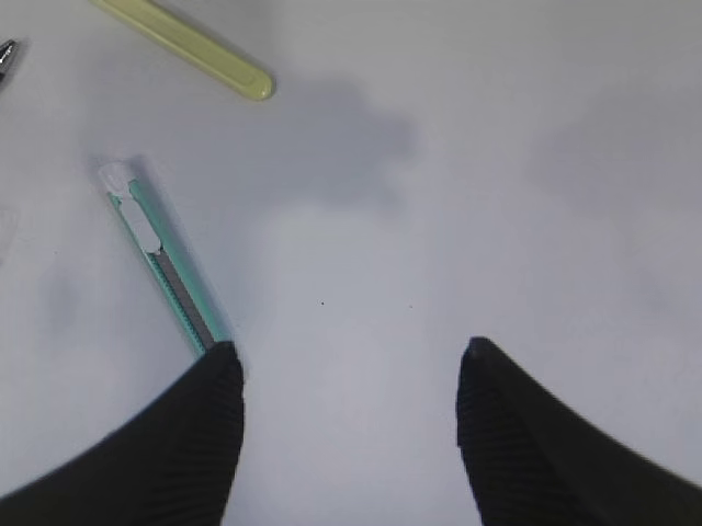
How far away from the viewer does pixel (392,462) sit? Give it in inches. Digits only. 11.5
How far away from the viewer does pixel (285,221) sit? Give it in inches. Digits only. 11.1
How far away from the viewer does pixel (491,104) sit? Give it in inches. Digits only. 11.3
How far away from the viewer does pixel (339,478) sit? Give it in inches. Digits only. 11.4
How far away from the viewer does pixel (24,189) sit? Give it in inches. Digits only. 10.7
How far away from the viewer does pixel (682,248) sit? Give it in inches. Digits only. 11.7
